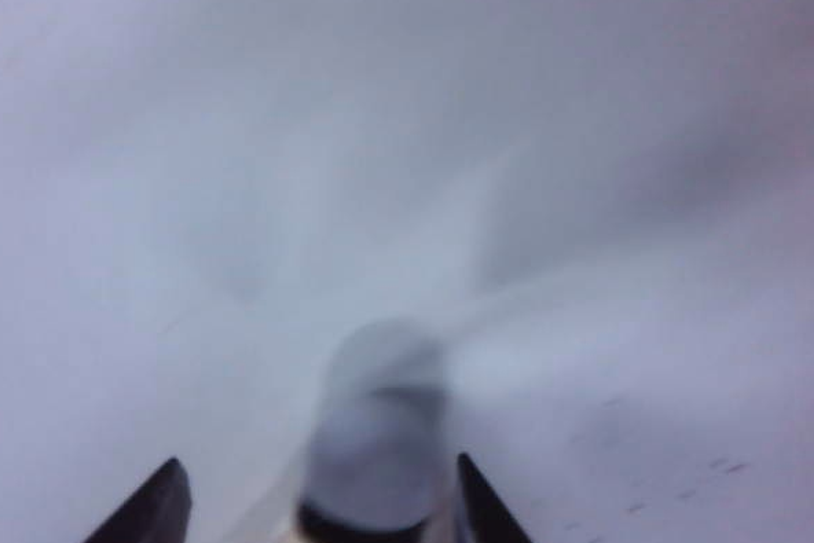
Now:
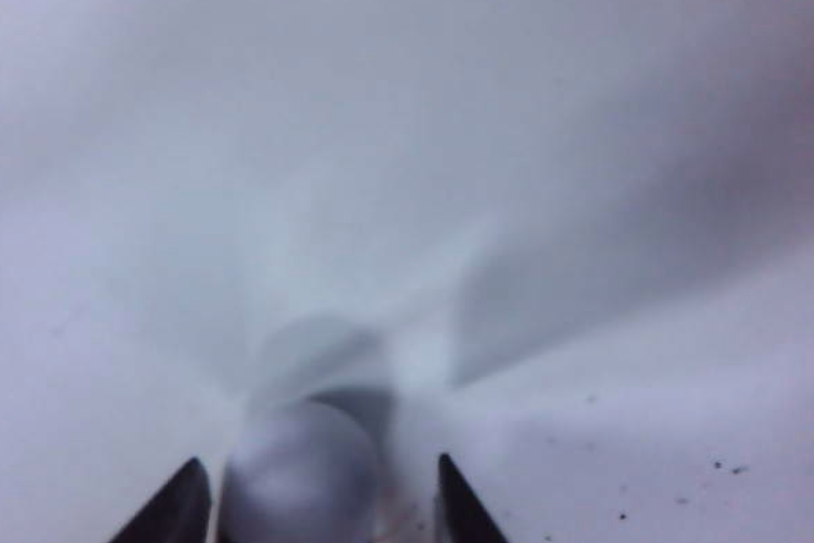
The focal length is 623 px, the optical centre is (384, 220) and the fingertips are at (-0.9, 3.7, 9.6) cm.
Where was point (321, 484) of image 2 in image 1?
[380, 468]
